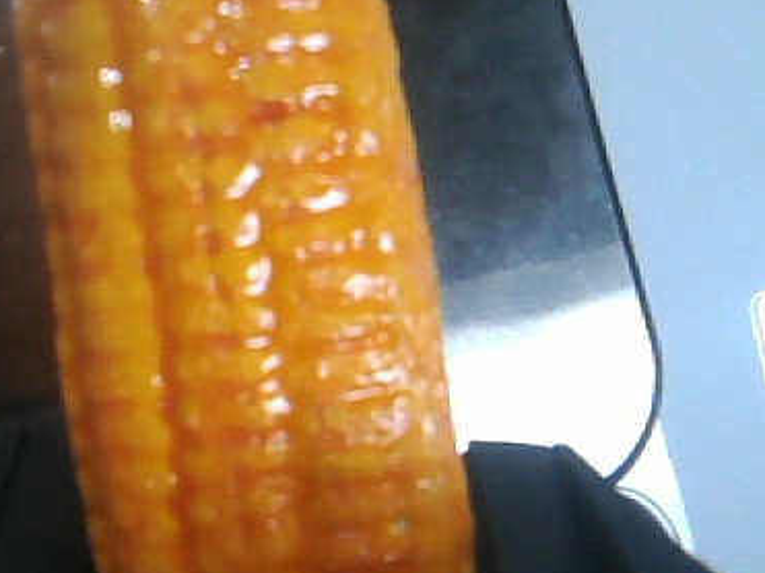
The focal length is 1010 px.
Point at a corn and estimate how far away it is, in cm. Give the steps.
Position in the image: (250, 343)
Endpoints: (58, 345), (438, 296)
Size in pixels = √((438 - 58)² + (345 - 296)²) = 383 px
Physical size ≈ 3.4 cm
Depth = focal length × physical size / size in pixels = 1010 × 3.4 / 383 = 9.0 cm
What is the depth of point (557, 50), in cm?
17.1
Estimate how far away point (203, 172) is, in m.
0.082
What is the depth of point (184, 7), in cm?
8.2
